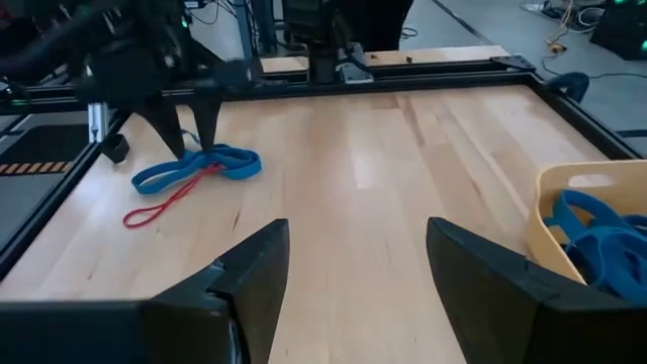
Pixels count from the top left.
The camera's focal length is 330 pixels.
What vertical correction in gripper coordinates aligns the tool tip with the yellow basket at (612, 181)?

Down 5.5 centimeters

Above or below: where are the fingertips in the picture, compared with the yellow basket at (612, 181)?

Below

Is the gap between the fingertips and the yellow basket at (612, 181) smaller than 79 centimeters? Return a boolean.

True

